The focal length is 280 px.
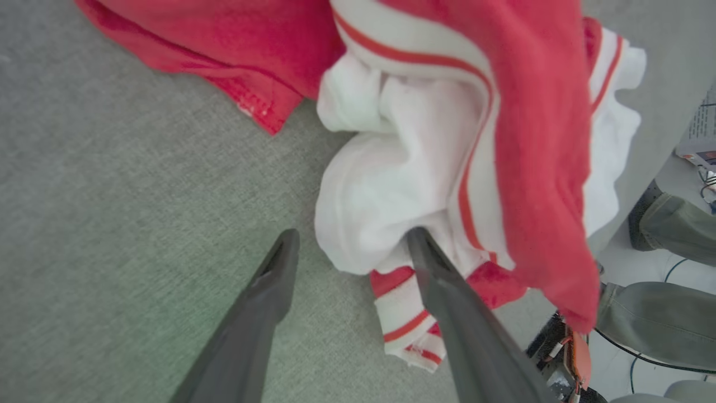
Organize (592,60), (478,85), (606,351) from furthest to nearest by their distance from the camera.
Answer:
(606,351) → (592,60) → (478,85)

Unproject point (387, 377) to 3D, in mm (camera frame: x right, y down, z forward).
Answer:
(17, 97, 143)

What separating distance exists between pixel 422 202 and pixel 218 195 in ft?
0.243

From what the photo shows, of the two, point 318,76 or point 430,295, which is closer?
point 430,295

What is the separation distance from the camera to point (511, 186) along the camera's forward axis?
69 mm

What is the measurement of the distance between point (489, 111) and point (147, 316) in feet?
0.430

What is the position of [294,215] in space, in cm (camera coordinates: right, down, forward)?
(-2.5, 0.9, 11.2)

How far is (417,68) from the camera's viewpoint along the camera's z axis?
0.076 meters

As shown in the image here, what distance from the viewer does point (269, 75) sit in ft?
0.326

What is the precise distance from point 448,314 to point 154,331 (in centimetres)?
10.4

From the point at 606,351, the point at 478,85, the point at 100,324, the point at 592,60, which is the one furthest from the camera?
the point at 606,351

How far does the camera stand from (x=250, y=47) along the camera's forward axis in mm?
93

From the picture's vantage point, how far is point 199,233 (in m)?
0.101

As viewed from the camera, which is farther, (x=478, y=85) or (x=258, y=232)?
(x=258, y=232)

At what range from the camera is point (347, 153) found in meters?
0.094

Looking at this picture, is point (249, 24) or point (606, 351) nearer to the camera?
point (249, 24)

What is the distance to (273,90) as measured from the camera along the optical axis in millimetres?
102

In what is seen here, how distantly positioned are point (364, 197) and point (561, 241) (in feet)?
0.179

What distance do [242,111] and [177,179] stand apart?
0.034m

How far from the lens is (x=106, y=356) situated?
9.4 cm

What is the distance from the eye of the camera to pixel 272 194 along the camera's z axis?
0.109m

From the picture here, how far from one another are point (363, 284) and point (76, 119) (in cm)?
12.4

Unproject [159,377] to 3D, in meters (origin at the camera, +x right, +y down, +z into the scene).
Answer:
(-0.075, 0.070, 0.101)
